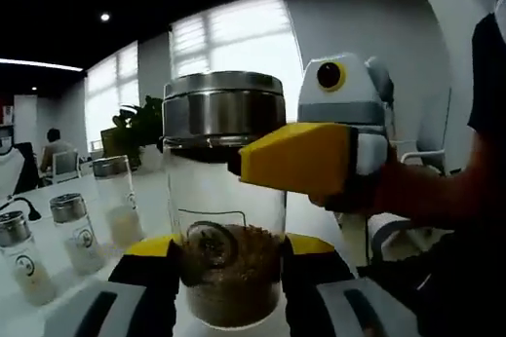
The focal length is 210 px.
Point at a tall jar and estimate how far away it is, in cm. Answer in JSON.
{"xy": [228, 220], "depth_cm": 7.5}
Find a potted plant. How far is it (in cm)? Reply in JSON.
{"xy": [137, 133], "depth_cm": 88.4}
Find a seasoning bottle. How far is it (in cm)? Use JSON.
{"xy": [67, 206], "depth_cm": 15.6}
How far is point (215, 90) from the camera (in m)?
0.071
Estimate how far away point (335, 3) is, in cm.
185.1
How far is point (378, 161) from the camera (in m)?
0.083
